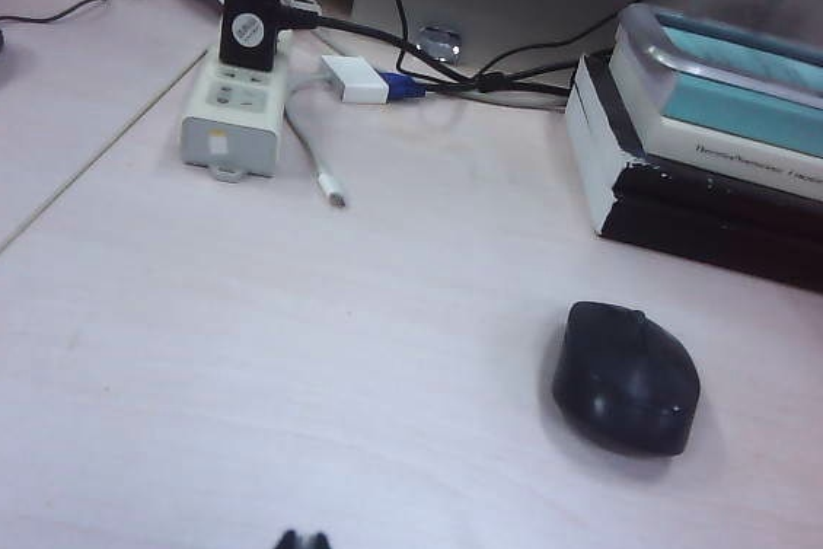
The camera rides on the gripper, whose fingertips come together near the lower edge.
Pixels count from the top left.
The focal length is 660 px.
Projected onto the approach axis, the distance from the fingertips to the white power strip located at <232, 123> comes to 0.313 m.
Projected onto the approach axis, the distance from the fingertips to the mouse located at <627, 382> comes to 0.159 m.
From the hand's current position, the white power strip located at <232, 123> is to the left.
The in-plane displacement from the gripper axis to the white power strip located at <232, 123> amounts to 0.073 m left and 0.027 m down.
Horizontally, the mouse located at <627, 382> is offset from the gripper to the right.
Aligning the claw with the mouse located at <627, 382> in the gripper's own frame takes 0.116 m right and 0.094 m down.
